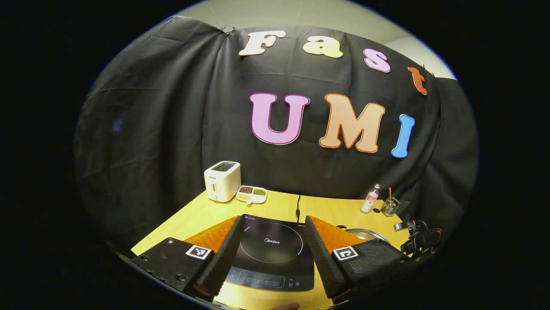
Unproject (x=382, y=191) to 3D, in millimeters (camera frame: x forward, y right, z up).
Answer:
(663, 699, -242)

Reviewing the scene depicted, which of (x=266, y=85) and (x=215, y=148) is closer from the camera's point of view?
(x=266, y=85)

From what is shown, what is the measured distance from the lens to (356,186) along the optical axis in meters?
0.690

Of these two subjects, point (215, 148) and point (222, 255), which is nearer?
point (222, 255)

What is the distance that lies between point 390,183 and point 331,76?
2.593 ft

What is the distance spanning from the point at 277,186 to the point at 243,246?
1.575 ft

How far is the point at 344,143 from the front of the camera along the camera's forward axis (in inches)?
24.27

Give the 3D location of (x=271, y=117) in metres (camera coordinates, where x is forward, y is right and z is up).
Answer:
(0.658, -0.017, 0.232)

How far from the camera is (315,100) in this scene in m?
0.585

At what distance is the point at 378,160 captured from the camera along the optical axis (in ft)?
2.027

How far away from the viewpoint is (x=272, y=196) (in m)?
0.696

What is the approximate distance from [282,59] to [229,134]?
0.567 metres

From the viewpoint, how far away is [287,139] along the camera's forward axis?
67.1cm

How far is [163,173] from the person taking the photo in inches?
19.98

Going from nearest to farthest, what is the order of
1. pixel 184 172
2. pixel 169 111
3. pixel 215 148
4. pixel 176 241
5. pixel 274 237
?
pixel 176 241 < pixel 274 237 < pixel 169 111 < pixel 184 172 < pixel 215 148

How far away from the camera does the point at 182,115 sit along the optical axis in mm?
558

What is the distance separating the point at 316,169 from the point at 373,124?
41.5 centimetres

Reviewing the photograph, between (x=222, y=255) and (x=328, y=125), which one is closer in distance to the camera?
(x=222, y=255)

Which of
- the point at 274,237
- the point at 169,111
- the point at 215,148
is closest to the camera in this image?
the point at 274,237

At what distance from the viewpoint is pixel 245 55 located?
1.924ft

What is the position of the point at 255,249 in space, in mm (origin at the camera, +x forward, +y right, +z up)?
(301, -53, -283)

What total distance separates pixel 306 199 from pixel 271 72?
30.97 inches

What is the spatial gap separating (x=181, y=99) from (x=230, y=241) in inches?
29.61
